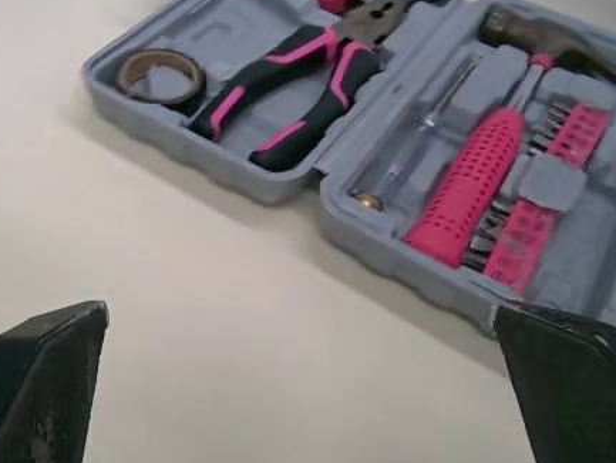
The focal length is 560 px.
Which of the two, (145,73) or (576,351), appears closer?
(576,351)

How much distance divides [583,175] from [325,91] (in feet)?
0.381

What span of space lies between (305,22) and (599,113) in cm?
15.1

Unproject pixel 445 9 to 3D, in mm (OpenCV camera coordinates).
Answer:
(74, -119, 316)

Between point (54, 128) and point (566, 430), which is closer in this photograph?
point (566, 430)

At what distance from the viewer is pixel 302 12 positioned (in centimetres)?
30.6

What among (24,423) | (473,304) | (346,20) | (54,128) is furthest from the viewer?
(346,20)

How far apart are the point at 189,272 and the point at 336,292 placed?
0.186 ft

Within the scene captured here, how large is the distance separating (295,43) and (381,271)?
130mm

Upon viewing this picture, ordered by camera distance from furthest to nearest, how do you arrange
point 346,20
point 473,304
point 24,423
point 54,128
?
point 346,20
point 54,128
point 473,304
point 24,423

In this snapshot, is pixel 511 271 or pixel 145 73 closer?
pixel 511 271

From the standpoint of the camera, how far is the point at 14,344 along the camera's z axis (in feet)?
0.225

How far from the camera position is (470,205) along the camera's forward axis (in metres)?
0.228

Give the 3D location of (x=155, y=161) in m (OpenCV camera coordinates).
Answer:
(-0.067, -0.031, 0.245)

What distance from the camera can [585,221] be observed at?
0.802ft

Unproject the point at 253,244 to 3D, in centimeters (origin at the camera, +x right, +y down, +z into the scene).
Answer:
(-2.2, 0.5, 22.4)

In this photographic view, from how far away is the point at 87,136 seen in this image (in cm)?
25.1

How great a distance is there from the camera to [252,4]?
0.314 meters

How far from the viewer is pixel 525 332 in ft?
0.308

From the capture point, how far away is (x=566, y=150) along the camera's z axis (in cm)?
25.7

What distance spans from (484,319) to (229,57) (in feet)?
0.575

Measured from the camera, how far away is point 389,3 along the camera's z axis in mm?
318

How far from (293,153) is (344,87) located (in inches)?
1.96
